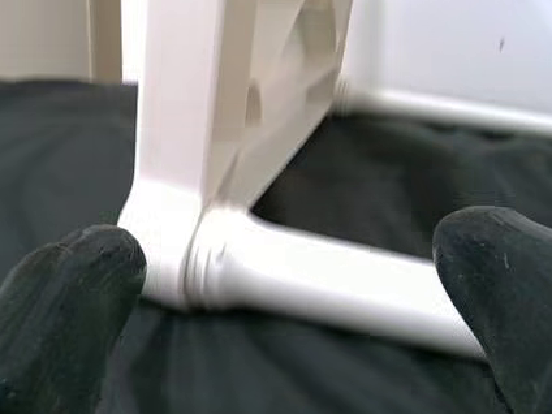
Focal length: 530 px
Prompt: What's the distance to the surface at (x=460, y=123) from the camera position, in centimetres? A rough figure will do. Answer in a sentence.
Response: Looking through the camera, the surface at (x=460, y=123) is about 64cm away.

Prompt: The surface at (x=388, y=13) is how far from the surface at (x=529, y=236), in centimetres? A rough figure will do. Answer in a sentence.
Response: A string stretched from the surface at (x=529, y=236) to the surface at (x=388, y=13) would measure 66cm.

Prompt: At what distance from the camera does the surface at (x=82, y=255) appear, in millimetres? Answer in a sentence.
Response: The range from the camera to the surface at (x=82, y=255) is 79mm.

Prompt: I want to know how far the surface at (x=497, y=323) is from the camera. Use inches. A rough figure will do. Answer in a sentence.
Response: In this image, the depth of the surface at (x=497, y=323) is roughly 3in.

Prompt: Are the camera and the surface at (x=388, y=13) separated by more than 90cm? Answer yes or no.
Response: no

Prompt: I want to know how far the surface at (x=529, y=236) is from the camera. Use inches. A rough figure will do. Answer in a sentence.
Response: The range from the camera to the surface at (x=529, y=236) is 3in.

